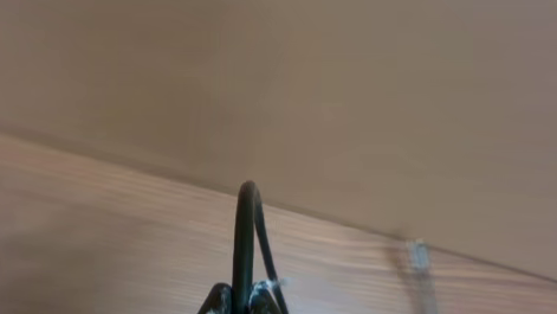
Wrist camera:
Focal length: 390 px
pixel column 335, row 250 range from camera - 38.9 cm
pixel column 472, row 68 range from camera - 23.1 cm
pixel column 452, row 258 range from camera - 43.0 cm
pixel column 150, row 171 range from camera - 37.0 cm
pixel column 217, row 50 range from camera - 24.3 cm
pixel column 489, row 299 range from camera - 41.9 cm
